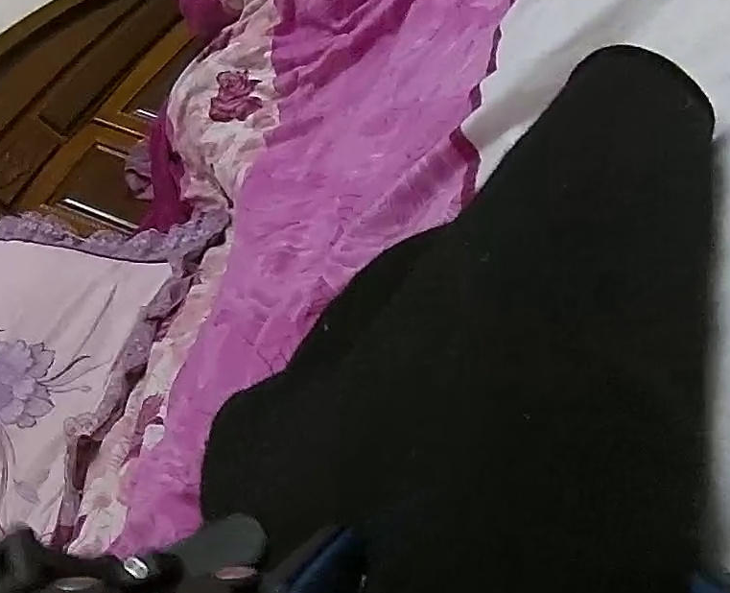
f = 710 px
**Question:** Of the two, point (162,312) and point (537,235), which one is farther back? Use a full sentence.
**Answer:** Of point (162,312) and point (537,235), the more remote from the camera is point (162,312).

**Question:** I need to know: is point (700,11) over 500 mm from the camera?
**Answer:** no

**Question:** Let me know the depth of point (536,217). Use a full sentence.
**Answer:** From the viewpoint of this photo, point (536,217) is 164 mm away.

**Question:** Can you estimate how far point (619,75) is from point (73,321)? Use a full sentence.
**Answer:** Point (73,321) and point (619,75) sit about 937 mm from each other.

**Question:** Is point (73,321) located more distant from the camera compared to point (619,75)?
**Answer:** yes

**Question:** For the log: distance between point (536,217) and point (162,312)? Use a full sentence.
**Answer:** The distance separating point (536,217) and point (162,312) is roughly 821 mm.

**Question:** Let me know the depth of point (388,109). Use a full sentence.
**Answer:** The z-distance from the camera to point (388,109) is 605 mm.

